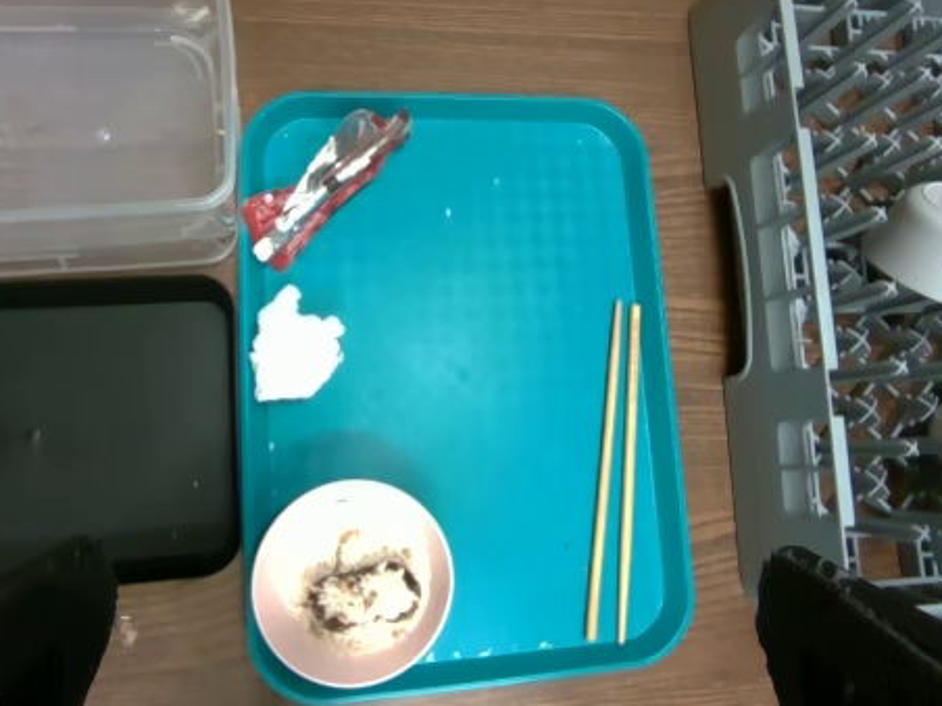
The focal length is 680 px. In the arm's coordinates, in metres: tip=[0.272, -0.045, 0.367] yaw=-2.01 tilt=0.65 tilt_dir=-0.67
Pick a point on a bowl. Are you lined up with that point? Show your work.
Bowl: pixel (346, 507)
Where the gripper would land if lowered straight down: (342, 480)
Error right in the image ≈ 0.004 m
Error up in the image ≈ -0.017 m
Image right, in the arm's axes = (cos(yaw), sin(yaw)) = (cos(-2.01), sin(-2.01)) = (-0.425, -0.905)
Image up, in the arm's axes = (-sin(yaw), cos(yaw)) = (0.905, -0.425)
Move = error right × image right + error up × image up = 0.004 × (-0.425, -0.905) + (-0.017) × (0.905, -0.425) = (-0.017, 0.004) m
Target = tip + move = (0.272, -0.045) + (-0.017, 0.004) = (0.255, -0.041) m
Length of the move = √((-0.017)² + 0.004²) = 0.017 m
Lined up (within 0.02 m)? 0.017 < 0.02, so yes
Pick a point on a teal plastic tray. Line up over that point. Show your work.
Teal plastic tray: pixel (472, 265)
Where the gripper would land if lowered straight down: (342, 480)
Error right in the image ≈ 0.091 m
Error up in the image ≈ 0.153 m
Image right, in the arm's axes = (cos(yaw), sin(yaw)) = (cos(-2.01), sin(-2.01)) = (-0.425, -0.905)
Image up, in the arm's axes = (-sin(yaw), cos(yaw)) = (0.905, -0.425)
Move = error right × image right + error up × image up = 0.091 × (-0.425, -0.905) + 0.153 × (0.905, -0.425) = (0.100, -0.147) m
Target = tip + move = (0.272, -0.045) + (0.100, -0.147) = (0.372, -0.192) m
Length of the move = √(0.100² + (-0.147)²) = 0.178 m
Lined up to begin with (within 0.02 m)? 0.178 ≥ 0.02, so no
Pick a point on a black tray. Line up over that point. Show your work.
Black tray: pixel (5, 421)
Where the gripper would land if lowered straight down: (342, 480)
Error right in the image ≈ -0.215 m
Error up in the image ≈ 0.034 m
Image right, in the arm's axes = (cos(yaw), sin(yaw)) = (cos(-2.01), sin(-2.01)) = (-0.425, -0.905)
Image up, in the arm's axes = (-sin(yaw), cos(yaw)) = (0.905, -0.425)
Move = error right × image right + error up × image up = -0.215 × (-0.425, -0.905) + 0.034 × (0.905, -0.425) = (0.122, 0.180) m
Target = tip + move = (0.272, -0.045) + (0.122, 0.180) = (0.394, 0.135) m
Length of the move = √(0.122² + 0.180²) = 0.217 m
Lined up to begin with (within 0.02 m)? 0.217 ≥ 0.02, so no
